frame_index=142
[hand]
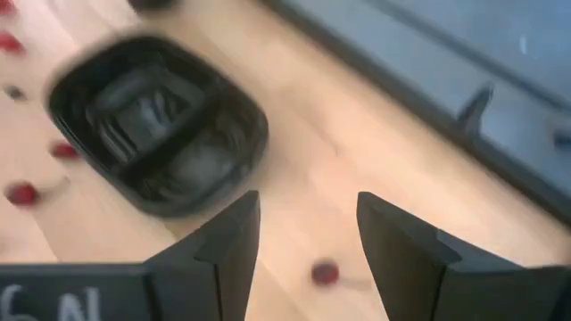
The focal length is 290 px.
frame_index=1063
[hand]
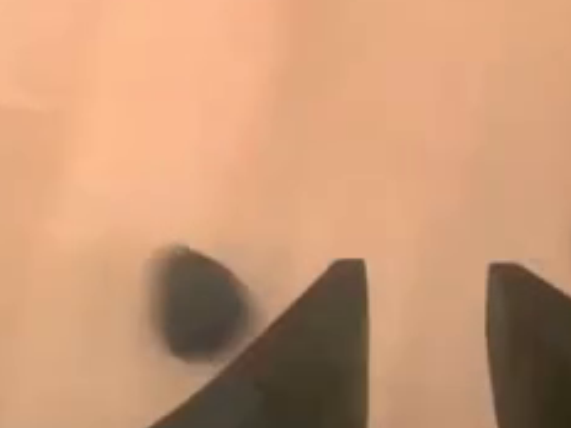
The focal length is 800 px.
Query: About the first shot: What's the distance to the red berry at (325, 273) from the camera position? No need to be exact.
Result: About 263 mm
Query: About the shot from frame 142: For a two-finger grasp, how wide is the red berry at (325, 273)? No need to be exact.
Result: About 24 mm
